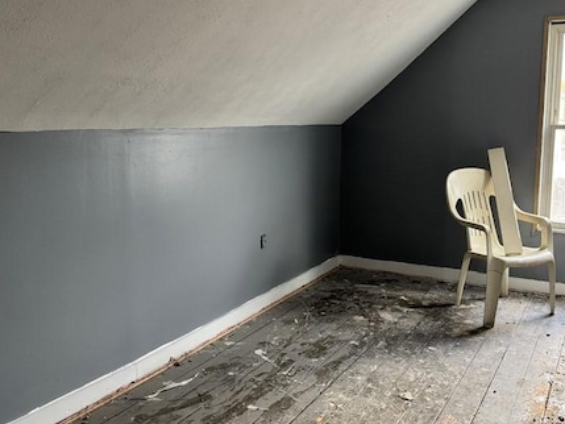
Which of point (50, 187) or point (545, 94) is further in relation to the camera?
point (545, 94)

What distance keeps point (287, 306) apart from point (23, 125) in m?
2.18

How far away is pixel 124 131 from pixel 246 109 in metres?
0.82

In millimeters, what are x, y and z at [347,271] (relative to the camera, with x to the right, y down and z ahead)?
(539, 494, 4736)

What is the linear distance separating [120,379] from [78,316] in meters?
0.41

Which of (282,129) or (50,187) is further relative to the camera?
(282,129)

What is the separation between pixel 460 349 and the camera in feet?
10.4

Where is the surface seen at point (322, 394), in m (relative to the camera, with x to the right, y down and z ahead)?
(0.19, 0.84, 2.69)

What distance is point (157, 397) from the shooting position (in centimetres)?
269

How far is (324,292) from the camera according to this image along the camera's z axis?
4186 millimetres

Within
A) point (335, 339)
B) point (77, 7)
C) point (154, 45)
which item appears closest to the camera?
point (77, 7)

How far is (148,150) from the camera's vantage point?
2.83 metres

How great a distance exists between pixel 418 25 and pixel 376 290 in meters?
1.91

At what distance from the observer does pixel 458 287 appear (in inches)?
153

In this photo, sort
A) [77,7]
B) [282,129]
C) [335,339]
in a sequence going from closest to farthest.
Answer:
[77,7] → [335,339] → [282,129]

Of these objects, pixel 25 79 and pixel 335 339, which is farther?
pixel 335 339

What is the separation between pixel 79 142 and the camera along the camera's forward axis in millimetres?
2481

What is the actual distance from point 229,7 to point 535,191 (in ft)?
9.25

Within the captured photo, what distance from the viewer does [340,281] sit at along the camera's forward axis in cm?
448

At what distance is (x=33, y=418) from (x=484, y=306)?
2.78m

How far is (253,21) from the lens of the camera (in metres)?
2.45

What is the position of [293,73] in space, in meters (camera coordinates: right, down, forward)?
(0.06, -0.79, 3.20)

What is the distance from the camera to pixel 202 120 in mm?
3081
